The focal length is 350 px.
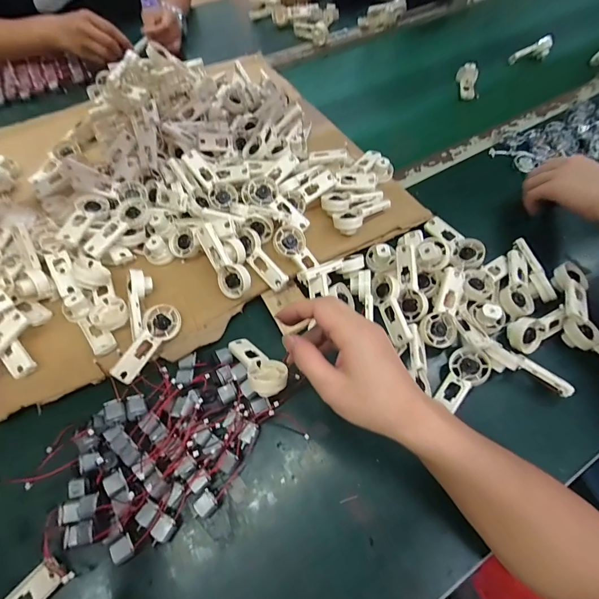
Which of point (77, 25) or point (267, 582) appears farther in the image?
point (77, 25)

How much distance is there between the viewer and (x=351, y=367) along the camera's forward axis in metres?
0.264

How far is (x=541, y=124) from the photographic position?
603 mm

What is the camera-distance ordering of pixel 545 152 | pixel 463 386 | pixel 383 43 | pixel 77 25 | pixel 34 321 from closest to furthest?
pixel 463 386, pixel 34 321, pixel 545 152, pixel 77 25, pixel 383 43

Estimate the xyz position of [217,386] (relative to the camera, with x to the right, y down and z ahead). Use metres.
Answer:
(-0.090, 0.095, 0.382)

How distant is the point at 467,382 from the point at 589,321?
6.26 inches

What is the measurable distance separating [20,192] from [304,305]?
56.1cm

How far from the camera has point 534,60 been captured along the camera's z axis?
738 mm

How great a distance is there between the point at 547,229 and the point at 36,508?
69.5 centimetres

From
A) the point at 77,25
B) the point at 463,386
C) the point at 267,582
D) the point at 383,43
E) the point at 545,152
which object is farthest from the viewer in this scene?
the point at 383,43

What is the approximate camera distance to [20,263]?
0.420 m

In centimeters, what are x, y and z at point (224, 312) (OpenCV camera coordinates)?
(-9.2, 1.6, 42.8)

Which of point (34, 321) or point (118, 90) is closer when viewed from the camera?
point (34, 321)

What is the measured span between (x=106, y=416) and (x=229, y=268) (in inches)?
7.83

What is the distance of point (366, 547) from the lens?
32.0cm

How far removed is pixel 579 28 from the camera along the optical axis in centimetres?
78.6

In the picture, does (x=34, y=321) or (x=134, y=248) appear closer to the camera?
(x=34, y=321)

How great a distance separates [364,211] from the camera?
46.7cm

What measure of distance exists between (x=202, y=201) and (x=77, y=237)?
0.520ft

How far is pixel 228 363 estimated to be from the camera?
0.396 metres

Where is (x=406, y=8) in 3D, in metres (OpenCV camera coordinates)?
(0.249, -0.677, 0.815)

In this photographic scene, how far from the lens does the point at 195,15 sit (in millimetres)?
971

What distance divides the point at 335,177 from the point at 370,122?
24.47 inches
